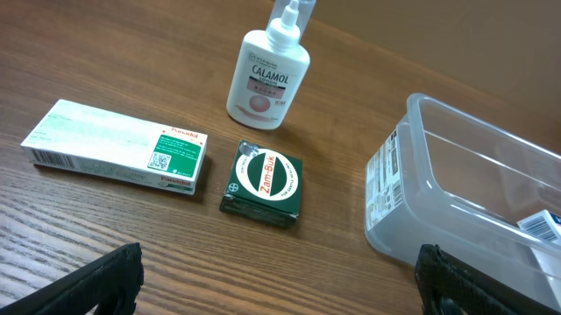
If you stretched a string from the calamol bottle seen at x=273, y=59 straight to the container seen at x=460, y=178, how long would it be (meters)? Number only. 0.252
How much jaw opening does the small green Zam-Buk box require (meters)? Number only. 0.060
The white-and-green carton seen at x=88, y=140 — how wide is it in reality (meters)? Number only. 0.051
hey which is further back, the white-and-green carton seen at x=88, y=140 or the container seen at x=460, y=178 container
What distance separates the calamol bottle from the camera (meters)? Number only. 0.243
